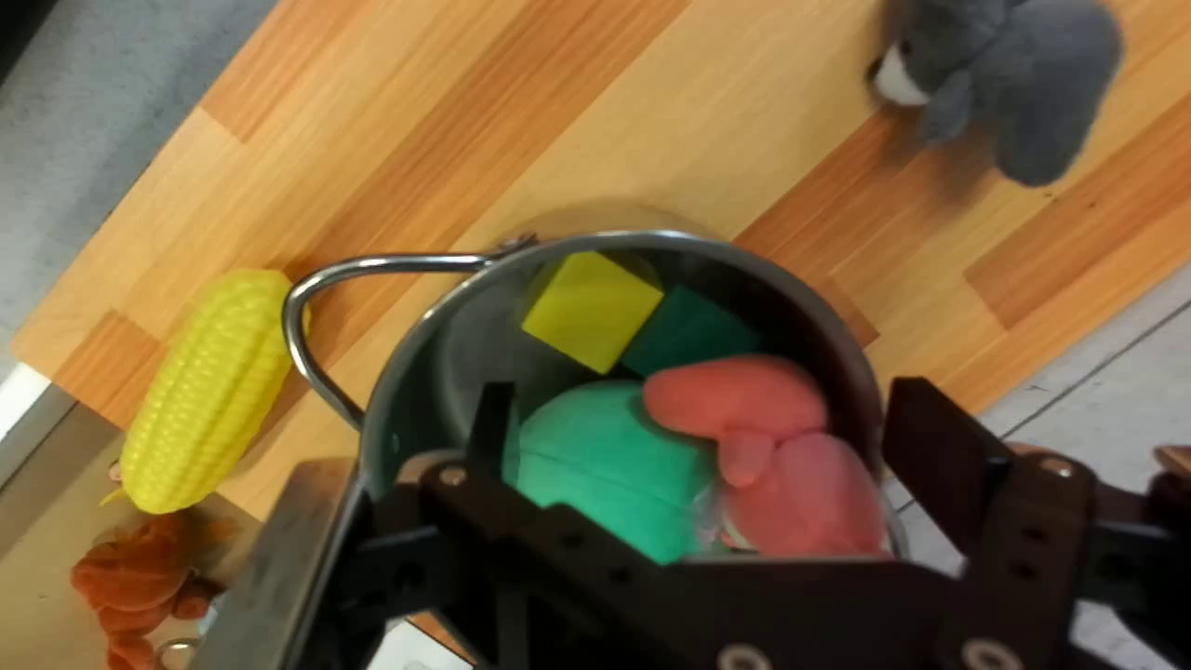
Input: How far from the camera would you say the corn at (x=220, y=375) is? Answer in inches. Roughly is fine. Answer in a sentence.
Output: From the lens, the corn at (x=220, y=375) is about 8 inches away.
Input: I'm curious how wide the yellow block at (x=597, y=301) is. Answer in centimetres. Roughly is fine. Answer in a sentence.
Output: The yellow block at (x=597, y=301) is roughly 3 centimetres across.
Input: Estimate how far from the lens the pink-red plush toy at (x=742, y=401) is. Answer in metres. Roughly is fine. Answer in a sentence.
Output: The camera sees the pink-red plush toy at (x=742, y=401) at a depth of 0.18 metres.
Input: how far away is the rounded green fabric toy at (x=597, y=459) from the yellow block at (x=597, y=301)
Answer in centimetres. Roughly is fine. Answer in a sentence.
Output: As the crow flies, the yellow block at (x=597, y=301) to the rounded green fabric toy at (x=597, y=459) is 5 centimetres.
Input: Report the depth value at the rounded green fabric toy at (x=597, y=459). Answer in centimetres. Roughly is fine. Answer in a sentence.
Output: Seen from the camera, the rounded green fabric toy at (x=597, y=459) lies at a depth of 18 centimetres.
